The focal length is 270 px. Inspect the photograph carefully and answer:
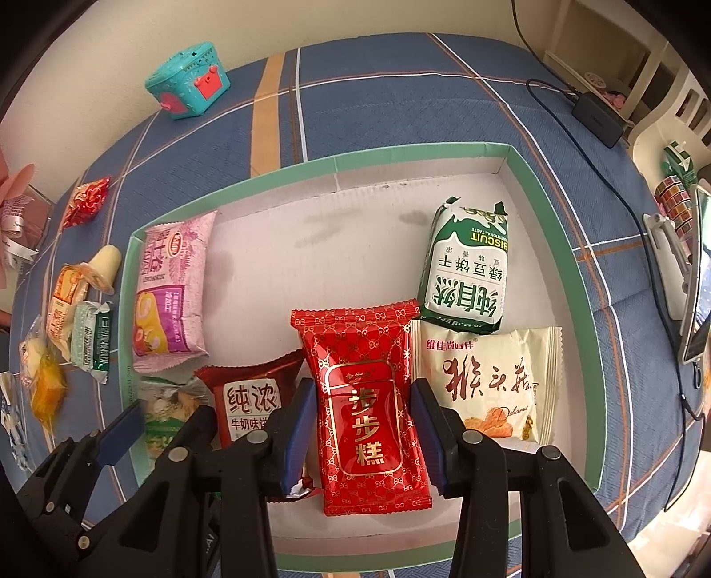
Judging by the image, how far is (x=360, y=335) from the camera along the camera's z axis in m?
0.115

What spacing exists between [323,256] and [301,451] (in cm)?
11.1

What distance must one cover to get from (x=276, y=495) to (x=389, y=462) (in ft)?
0.200

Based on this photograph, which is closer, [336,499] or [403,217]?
[336,499]

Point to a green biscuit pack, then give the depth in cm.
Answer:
(467, 276), 12.2 cm

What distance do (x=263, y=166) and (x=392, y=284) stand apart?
0.451 feet

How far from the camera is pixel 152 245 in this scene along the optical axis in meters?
0.136

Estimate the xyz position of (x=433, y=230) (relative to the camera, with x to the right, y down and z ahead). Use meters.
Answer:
(0.039, -0.044, 0.136)

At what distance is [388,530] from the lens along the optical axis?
12.1cm

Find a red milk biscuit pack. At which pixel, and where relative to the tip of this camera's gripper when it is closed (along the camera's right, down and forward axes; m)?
[249,400], offset (-0.055, 0.006, -0.009)

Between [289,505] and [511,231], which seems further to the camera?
[511,231]

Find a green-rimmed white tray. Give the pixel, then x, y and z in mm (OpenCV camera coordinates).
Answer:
(555, 231), at (116, -48, 127)

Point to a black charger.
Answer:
(597, 113)

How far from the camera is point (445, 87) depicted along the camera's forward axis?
190 millimetres

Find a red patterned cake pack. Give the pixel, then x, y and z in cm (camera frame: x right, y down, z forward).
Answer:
(368, 400), at (0.4, 3.7, 11.3)

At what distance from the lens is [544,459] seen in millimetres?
59

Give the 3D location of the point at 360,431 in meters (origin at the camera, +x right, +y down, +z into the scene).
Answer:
(0.000, 0.051, 0.111)

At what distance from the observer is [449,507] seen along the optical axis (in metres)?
0.121

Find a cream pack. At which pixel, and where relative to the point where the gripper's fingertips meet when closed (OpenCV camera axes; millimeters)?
[489, 378], offset (60, -5, -12)

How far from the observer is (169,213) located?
148 mm

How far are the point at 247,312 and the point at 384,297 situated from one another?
81 mm

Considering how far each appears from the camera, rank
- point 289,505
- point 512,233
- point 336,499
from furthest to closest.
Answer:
point 512,233 → point 289,505 → point 336,499

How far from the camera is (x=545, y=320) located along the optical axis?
13.8 centimetres
